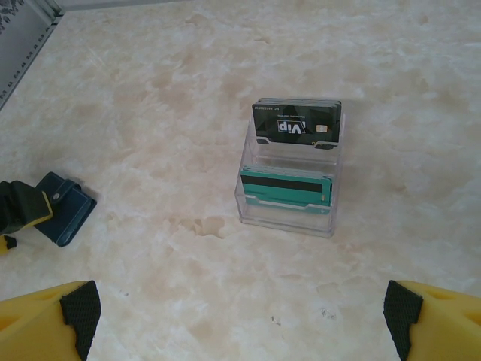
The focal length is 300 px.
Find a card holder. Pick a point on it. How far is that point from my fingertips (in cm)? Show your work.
Where the fingertips would meet: at (242, 295), depth ~ 9.3 cm
Card holder: at (72, 206), depth ~ 40.5 cm
Ahead = object depth - fingertip depth = 40.5 - 9.3 = 31.2 cm
Right of the fingertips ~ -23.3 cm
Down from the fingertips ~ -0.4 cm
Distance = sqrt(ahead**2 + right**2 + down**2) = sqrt(31.2**2 + (-23.3)**2 + (-0.4)**2) = 38.9 cm
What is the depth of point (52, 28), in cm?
70.6
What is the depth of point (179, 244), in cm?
36.0
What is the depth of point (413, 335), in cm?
7.9
